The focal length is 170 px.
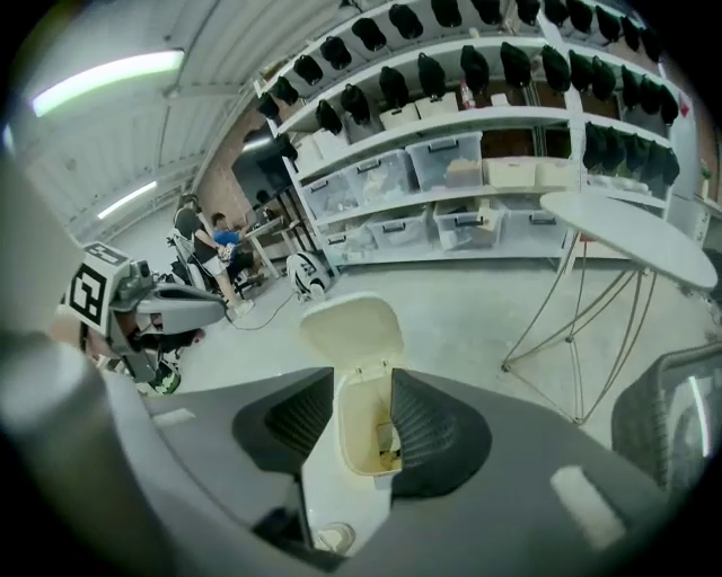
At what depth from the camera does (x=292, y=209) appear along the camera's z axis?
1884 millimetres

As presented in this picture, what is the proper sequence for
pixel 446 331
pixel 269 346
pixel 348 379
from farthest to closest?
1. pixel 269 346
2. pixel 446 331
3. pixel 348 379

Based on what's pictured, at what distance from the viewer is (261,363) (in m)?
1.088

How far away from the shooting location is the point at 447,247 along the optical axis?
3.532ft

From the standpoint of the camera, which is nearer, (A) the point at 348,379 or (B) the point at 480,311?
(A) the point at 348,379

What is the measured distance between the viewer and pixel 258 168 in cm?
152.3

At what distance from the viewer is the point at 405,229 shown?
1117mm

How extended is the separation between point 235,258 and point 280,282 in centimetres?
75.3

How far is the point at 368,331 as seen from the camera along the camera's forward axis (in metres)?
0.321

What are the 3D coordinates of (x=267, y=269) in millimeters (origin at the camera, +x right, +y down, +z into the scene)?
(-1640, -298, 2631)

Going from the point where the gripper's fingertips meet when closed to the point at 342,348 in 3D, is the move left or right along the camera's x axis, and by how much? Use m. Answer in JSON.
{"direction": "left", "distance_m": 0.042}

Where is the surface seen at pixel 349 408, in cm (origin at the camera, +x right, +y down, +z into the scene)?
(-3.9, 29.3, 36.0)

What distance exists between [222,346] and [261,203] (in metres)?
1.790

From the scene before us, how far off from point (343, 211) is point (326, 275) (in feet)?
1.938

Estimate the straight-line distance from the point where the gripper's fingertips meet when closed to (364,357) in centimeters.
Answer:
29.9

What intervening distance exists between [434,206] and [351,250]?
0.752 meters

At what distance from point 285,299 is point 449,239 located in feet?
5.422

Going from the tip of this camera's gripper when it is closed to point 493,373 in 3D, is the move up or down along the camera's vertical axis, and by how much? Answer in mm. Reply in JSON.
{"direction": "down", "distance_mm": 320}

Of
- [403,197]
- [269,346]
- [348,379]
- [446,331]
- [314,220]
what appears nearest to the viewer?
[348,379]

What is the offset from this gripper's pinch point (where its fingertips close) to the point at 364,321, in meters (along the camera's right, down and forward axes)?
(0.006, 0.009, 0.197)

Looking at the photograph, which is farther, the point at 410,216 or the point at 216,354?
the point at 216,354

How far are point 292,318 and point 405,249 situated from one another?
44.32 inches

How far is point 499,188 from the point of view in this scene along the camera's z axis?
0.695 metres

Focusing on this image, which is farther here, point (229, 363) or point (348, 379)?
point (229, 363)

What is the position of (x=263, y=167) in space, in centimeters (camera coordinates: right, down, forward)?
(-113.4, -134.1, 149.4)

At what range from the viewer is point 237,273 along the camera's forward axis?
2123 millimetres

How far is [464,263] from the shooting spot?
126.3 cm
